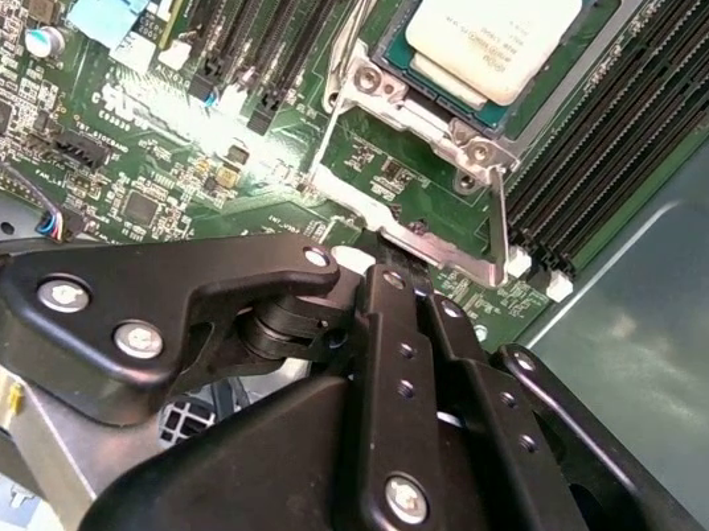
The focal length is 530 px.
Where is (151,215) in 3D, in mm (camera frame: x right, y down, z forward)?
(-78, -19, 202)

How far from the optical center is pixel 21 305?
0.066 metres

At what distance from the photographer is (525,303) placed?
8.69 inches

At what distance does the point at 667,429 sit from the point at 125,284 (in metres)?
0.150

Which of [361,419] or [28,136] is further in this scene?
[28,136]

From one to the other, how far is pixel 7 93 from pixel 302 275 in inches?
5.74

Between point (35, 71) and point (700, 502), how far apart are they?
238mm

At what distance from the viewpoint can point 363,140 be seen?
18.8 centimetres

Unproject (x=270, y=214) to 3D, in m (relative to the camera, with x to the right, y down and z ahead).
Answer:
(-0.032, -0.019, 0.202)

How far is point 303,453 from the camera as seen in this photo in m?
0.071

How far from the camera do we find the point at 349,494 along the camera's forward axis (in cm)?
6.3

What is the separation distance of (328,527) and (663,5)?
183 mm

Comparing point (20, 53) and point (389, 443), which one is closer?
point (389, 443)

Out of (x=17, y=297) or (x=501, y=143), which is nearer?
(x=17, y=297)

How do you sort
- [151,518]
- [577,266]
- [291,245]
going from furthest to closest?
[577,266] → [291,245] → [151,518]

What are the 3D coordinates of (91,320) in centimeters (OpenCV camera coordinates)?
(-3.5, 0.7, 7.0)

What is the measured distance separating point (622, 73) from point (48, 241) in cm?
21.2

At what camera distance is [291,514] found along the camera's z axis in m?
0.061

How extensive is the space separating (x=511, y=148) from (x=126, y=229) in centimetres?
14.9

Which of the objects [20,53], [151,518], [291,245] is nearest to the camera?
[151,518]

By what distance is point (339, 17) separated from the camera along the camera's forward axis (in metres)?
0.168

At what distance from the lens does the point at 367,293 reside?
0.115 m

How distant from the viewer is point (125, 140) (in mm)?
189
